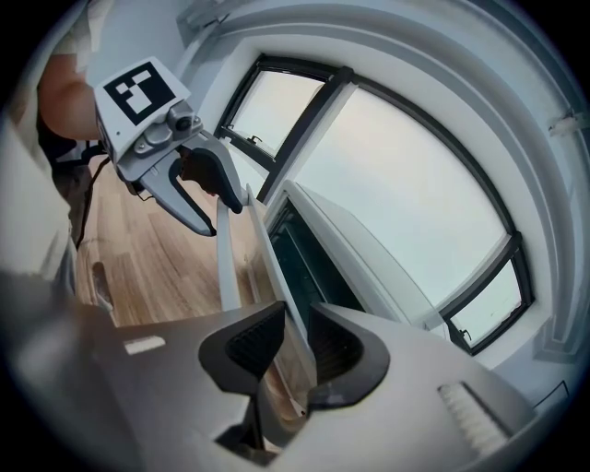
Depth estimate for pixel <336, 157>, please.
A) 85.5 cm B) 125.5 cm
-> A) 85.5 cm
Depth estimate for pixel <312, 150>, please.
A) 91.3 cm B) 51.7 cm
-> A) 91.3 cm
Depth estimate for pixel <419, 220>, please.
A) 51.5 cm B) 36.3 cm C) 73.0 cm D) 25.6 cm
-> C) 73.0 cm
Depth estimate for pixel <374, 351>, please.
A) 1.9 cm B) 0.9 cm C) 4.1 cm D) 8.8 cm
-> C) 4.1 cm
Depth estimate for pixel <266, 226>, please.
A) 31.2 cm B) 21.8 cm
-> A) 31.2 cm
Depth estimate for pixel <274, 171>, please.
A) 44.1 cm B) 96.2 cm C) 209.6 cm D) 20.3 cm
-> B) 96.2 cm
